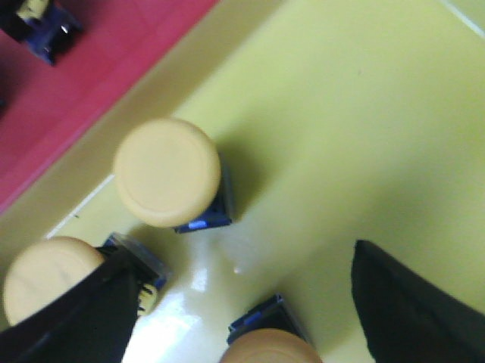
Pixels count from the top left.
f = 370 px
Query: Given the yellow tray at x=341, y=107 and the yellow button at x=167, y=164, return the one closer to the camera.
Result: the yellow button
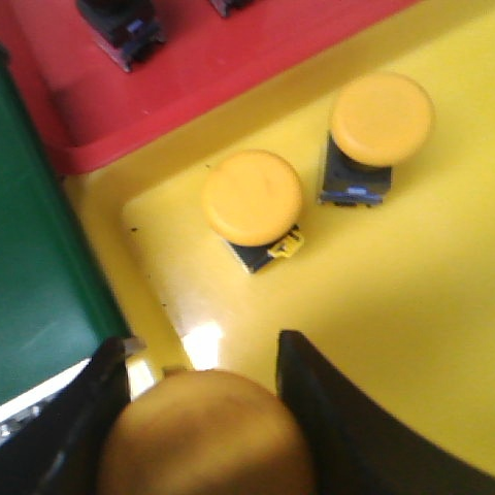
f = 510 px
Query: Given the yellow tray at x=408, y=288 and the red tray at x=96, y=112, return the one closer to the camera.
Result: the yellow tray
